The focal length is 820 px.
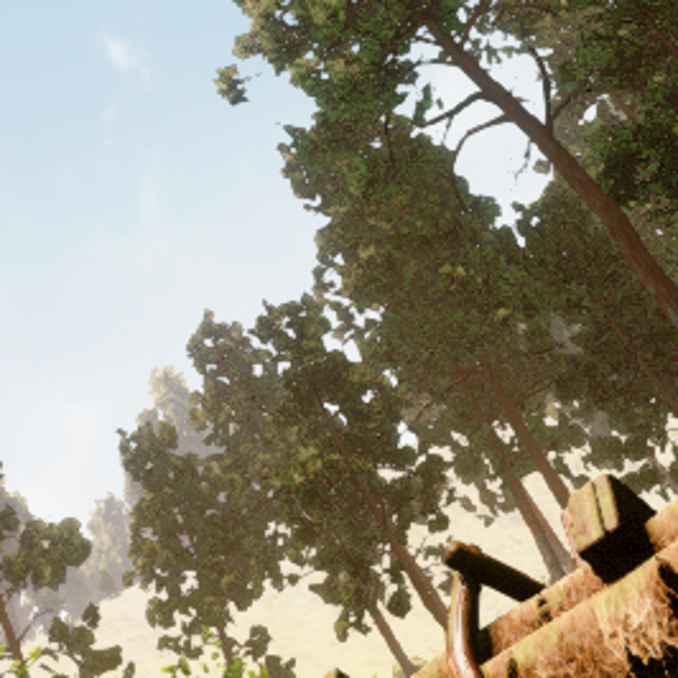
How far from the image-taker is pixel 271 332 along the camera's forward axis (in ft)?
156

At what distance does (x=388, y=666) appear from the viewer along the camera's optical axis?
89.6 m

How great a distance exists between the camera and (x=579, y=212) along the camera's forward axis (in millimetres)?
47733

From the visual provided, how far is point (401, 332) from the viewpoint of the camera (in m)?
51.1

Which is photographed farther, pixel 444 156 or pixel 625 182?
pixel 444 156

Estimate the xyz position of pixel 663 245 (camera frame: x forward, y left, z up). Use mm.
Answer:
(54016, -19354, 6448)

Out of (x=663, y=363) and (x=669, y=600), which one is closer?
(x=669, y=600)

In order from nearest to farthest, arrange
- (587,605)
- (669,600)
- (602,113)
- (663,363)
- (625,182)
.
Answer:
(669,600) → (587,605) → (625,182) → (663,363) → (602,113)

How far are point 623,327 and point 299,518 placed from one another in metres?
19.6

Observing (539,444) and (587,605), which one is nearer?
(587,605)

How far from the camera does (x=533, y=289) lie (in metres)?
47.4

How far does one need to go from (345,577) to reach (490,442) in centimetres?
1105

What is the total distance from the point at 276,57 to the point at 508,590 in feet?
136

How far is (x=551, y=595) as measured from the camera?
14.7 feet

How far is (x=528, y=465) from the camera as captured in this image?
49568mm

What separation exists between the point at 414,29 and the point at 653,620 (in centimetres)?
3960

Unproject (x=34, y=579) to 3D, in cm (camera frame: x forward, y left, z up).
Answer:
(4424, 1619, -1212)

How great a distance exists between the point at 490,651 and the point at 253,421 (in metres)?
52.3

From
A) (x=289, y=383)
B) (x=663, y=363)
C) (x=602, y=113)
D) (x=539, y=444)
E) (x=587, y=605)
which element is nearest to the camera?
(x=587, y=605)

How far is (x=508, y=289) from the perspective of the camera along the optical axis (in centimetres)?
4561

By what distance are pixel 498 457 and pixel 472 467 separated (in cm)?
274

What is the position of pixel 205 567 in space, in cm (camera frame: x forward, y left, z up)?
(4800, 779, -1189)

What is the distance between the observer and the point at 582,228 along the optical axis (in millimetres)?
48046
